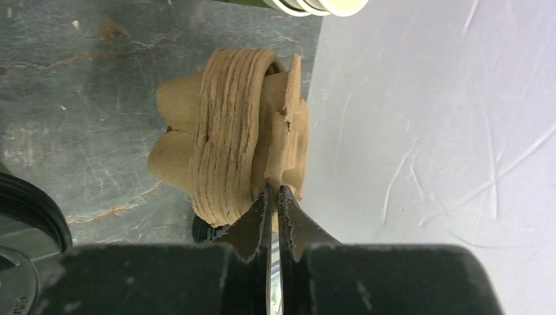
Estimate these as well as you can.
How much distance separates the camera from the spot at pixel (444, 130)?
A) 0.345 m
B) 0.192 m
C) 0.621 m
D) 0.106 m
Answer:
A) 0.345 m
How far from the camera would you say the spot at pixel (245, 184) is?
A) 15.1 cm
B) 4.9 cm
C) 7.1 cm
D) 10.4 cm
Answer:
A) 15.1 cm
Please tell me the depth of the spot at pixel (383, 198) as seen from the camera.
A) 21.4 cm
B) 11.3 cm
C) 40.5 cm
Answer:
C) 40.5 cm
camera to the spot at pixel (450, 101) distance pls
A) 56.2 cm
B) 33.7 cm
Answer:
B) 33.7 cm
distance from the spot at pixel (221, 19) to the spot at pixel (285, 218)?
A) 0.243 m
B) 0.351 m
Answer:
A) 0.243 m
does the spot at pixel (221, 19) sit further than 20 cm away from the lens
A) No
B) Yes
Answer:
B) Yes
